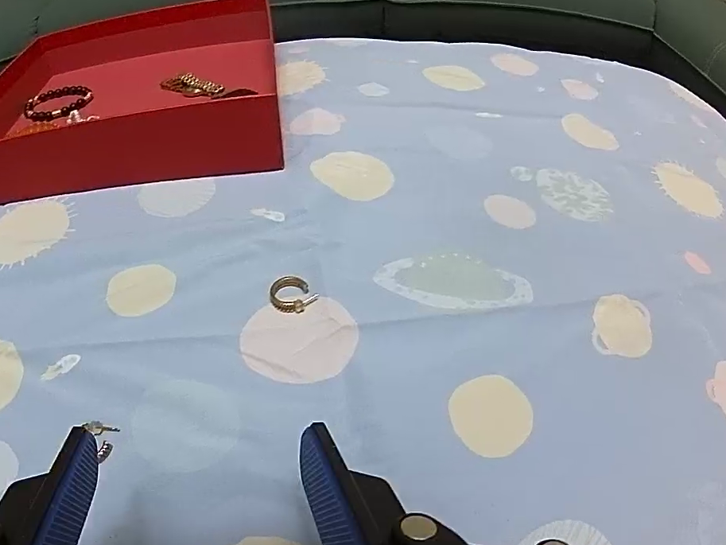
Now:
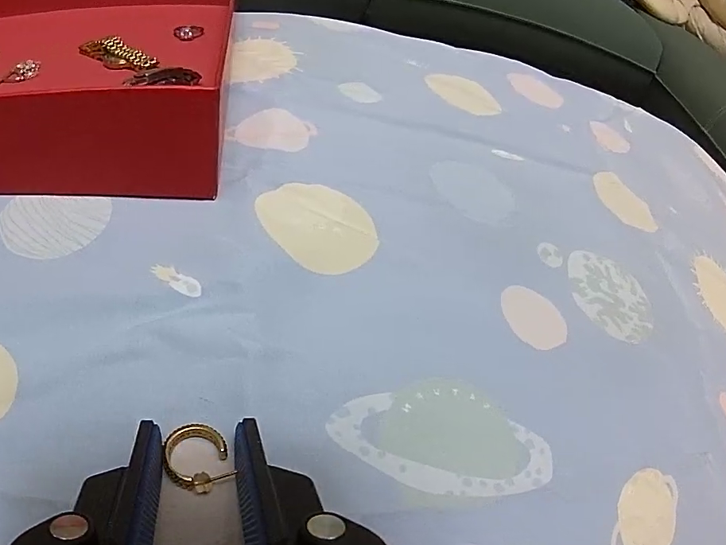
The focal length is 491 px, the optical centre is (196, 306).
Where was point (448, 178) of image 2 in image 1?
[441, 136]
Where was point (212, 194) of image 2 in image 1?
[281, 166]
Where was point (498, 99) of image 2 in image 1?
[482, 76]
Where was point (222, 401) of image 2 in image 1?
[304, 268]
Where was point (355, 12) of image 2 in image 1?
[373, 25]
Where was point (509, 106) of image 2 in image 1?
[491, 80]
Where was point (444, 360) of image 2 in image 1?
[444, 238]
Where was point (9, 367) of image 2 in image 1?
[167, 274]
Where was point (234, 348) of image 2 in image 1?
[309, 245]
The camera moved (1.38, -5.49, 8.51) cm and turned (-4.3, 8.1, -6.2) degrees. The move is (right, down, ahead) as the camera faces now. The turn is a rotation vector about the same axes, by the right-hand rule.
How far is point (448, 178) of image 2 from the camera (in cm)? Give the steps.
Match in image 1: (441, 136)
Lens distortion: too large to triangulate
Depth by eye: about 19.5 cm
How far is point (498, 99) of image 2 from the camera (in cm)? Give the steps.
Match in image 1: (482, 76)
Lens distortion: too large to triangulate
Depth by eye: about 24.6 cm
